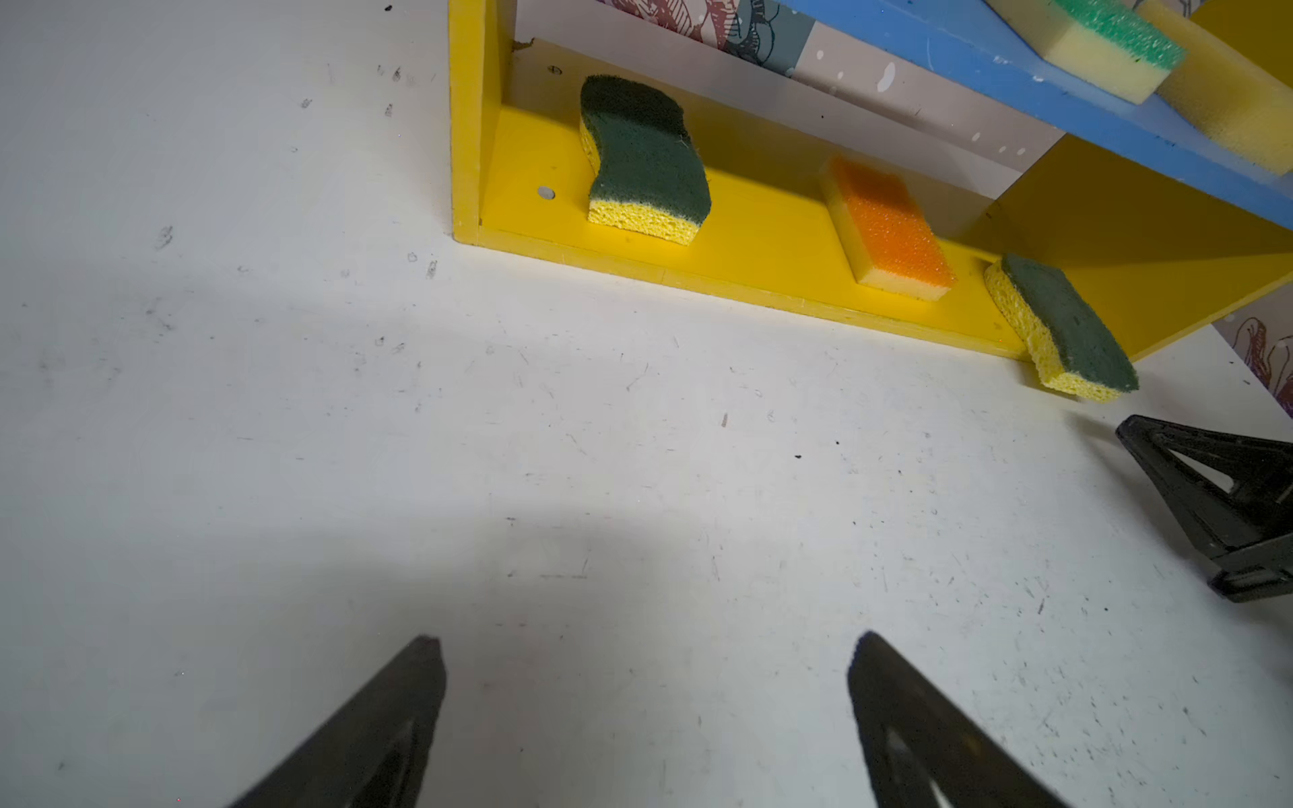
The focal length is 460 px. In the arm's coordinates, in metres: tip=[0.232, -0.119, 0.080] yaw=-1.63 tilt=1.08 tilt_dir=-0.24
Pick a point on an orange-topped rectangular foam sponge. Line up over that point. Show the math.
Orange-topped rectangular foam sponge: at (886, 237)
Spot straight below the gripper: (567, 684)
Gap right in the picture ≈ 0.194 m
Gap up in the picture ≈ 0.250 m
Picture right, in the arm's axes = (cos(yaw), sin(yaw)) = (cos(-1.63), sin(-1.63)) = (-0.059, -0.998)
Picture up, in the arm's axes = (-sin(yaw), cos(yaw)) = (0.998, -0.059)
Move = gap right × picture right + gap up × picture up = 0.194 × (-0.059, -0.998) + 0.250 × (0.998, -0.059) = (0.238, -0.208) m
Goal = tip + move = (0.232, -0.119) + (0.238, -0.208) = (0.470, -0.327) m
Distance to move = √(0.238² + (-0.208)²) = 0.316 m
Lined up already (within 0.02 m)? 0.316 ≥ 0.02, so no
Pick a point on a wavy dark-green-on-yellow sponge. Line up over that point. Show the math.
Wavy dark-green-on-yellow sponge: at (648, 194)
Spot straight below the gripper: (567, 684)
Gap right in the picture ≈ 0.018 m
Gap up in the picture ≈ 0.209 m
Picture right, in the arm's axes = (cos(yaw), sin(yaw)) = (cos(-1.63), sin(-1.63)) = (-0.059, -0.998)
Picture up, in the arm's axes = (-sin(yaw), cos(yaw)) = (0.998, -0.059)
Move = gap right × picture right + gap up × picture up = 0.018 × (-0.059, -0.998) + 0.209 × (0.998, -0.059) = (0.208, -0.030) m
Goal = tip + move = (0.232, -0.119) + (0.208, -0.030) = (0.440, -0.149) m
Distance to move = √(0.208² + (-0.030)²) = 0.210 m
Lined up already (within 0.02 m)? 0.210 ≥ 0.02, so no
